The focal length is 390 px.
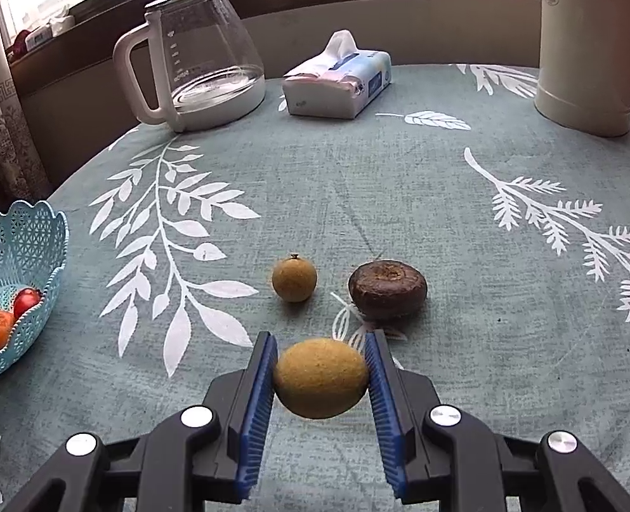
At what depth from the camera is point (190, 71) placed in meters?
0.467

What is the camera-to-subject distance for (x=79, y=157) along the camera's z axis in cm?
90.7

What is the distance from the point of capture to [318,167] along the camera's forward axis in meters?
0.343

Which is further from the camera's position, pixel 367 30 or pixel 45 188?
pixel 45 188

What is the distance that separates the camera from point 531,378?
6.67 inches

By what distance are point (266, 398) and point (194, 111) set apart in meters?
0.461

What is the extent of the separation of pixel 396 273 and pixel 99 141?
93.3cm

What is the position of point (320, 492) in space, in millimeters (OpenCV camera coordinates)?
(2, 102, 147)

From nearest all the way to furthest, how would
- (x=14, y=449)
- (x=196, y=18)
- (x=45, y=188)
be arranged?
(x=14, y=449), (x=196, y=18), (x=45, y=188)

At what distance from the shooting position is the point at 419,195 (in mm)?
295

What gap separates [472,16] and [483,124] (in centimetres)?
34.1

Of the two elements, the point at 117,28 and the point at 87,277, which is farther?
the point at 117,28

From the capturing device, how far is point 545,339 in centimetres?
18.2

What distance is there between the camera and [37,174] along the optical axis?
86.9cm

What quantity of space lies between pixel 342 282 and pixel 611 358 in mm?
170

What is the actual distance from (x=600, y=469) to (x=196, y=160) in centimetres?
42.1

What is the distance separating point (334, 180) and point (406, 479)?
11.06 inches

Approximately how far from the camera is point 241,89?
0.478 meters

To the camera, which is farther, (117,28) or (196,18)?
(117,28)

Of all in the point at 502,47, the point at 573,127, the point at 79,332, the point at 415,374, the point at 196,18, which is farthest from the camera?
the point at 502,47

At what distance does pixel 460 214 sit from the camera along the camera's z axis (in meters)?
0.271

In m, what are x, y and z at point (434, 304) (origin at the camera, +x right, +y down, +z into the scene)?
(0.069, 0.028, 0.216)

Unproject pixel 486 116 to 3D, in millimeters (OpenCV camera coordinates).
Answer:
(186, -150, 375)
